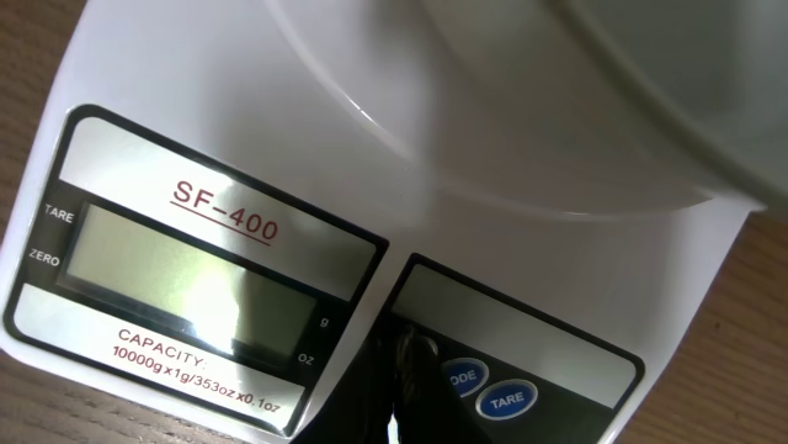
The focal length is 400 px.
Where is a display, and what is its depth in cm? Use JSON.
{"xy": [127, 259], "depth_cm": 8.4}
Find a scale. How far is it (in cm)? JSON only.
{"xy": [342, 186], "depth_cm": 8.5}
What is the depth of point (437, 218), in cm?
8.8
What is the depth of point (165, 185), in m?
0.081
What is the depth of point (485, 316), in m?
0.094
